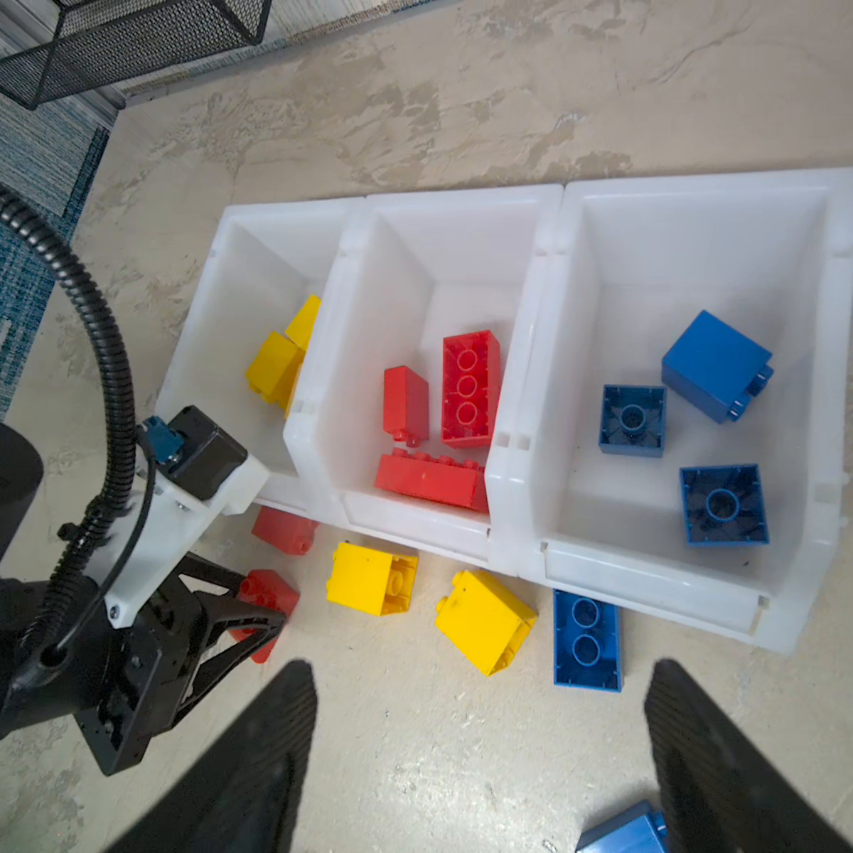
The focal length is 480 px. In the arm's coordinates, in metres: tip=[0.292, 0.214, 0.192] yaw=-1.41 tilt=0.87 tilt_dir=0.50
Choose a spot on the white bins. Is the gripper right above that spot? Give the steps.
White bins: at (553, 196)
Going straight down, the gripper lands at: (601, 644)
Gap right in the picture ≈ 0.001 m
Gap up in the picture ≈ 0.195 m
Picture right, in the arm's axes = (cos(yaw), sin(yaw)) = (cos(-1.41), sin(-1.41)) = (0.160, -0.987)
Picture up, in the arm's axes = (-sin(yaw), cos(yaw)) = (0.987, 0.160)
Move = gap right × picture right + gap up × picture up = 0.001 × (0.160, -0.987) + 0.195 × (0.987, 0.160) = (0.193, 0.030) m
Goal = tip + move = (0.292, 0.214) + (0.193, 0.030) = (0.485, 0.244) m
Distance to move = √(0.193² + 0.030²) = 0.195 m
Lined up (within 0.02 m)? 0.195 ≥ 0.02, so no
